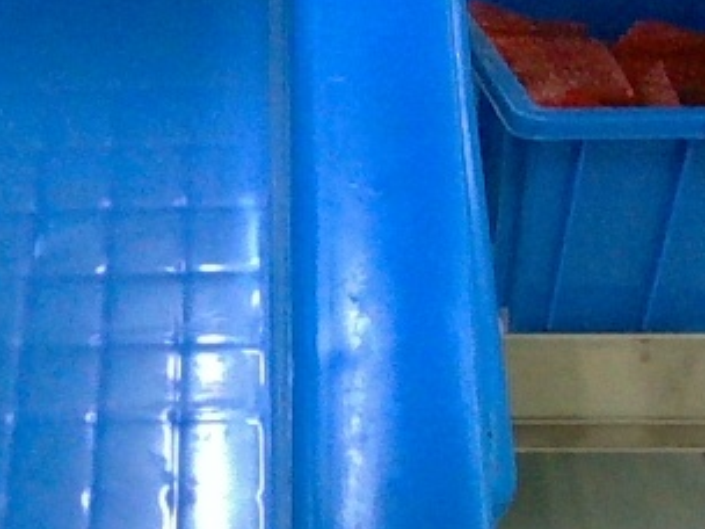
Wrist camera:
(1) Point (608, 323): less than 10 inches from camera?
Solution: Nope
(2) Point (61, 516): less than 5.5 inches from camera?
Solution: Nope
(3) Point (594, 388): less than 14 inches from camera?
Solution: Nope
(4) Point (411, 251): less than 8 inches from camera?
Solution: Yep
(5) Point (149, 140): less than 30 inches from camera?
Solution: Yep
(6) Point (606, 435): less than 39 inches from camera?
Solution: Yep
